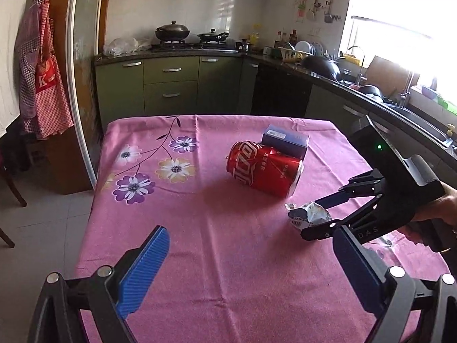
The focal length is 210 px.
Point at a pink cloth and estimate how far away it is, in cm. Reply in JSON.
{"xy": [247, 305], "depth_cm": 19.3}
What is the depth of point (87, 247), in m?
0.200
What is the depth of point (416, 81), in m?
0.948
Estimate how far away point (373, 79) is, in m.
1.177
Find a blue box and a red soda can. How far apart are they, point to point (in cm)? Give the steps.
Blue box: pixel (290, 143), depth: about 33.6 cm
Red soda can: pixel (272, 172), depth: about 31.0 cm
Difference in the image plane: about 5.8 cm
Depth difference = 33.6 - 31.0 = 2.6 cm
Total distance = sqrt(difference in the image plane^2 + depth difference^2) = sqrt(5.8^2 + 2.6^2) = 6.4 cm
